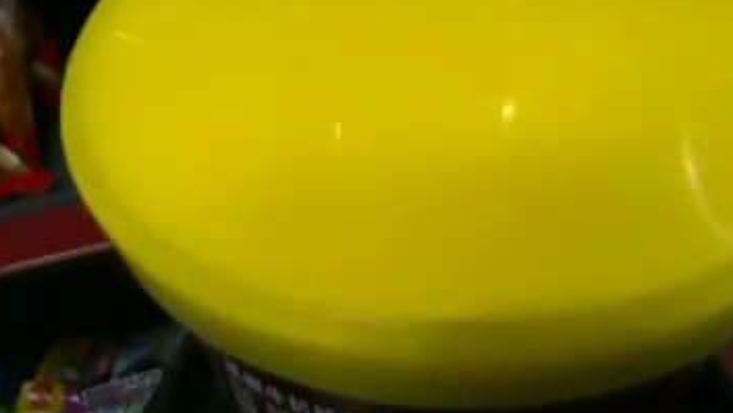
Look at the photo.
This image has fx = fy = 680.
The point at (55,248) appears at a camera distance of 49.9 cm.
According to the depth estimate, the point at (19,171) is 51.4 cm from the camera.
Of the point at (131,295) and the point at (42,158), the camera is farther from the point at (131,295).
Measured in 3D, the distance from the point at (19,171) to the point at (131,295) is 47.2 cm.
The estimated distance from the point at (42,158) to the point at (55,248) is 9.1 cm.
